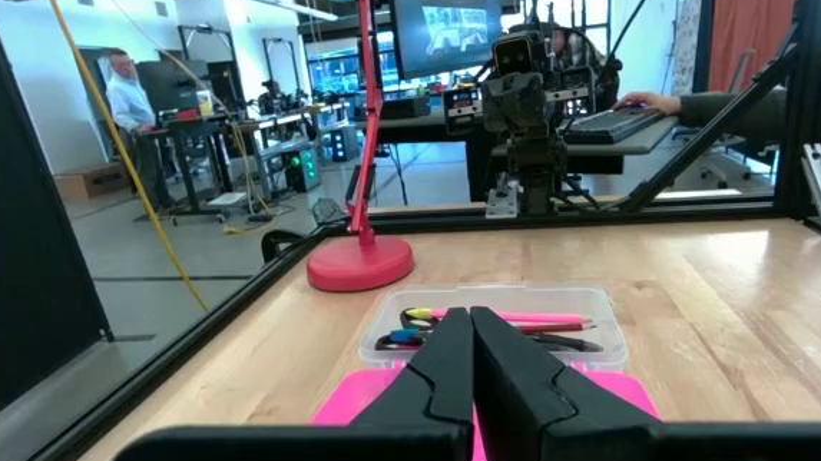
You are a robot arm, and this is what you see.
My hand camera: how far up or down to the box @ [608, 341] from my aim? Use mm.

down by 166

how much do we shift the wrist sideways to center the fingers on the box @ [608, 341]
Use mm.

right by 152

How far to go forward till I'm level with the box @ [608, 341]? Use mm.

255

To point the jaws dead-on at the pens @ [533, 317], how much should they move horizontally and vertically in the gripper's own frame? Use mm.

right by 95 / down by 163

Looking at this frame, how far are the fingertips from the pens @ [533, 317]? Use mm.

348

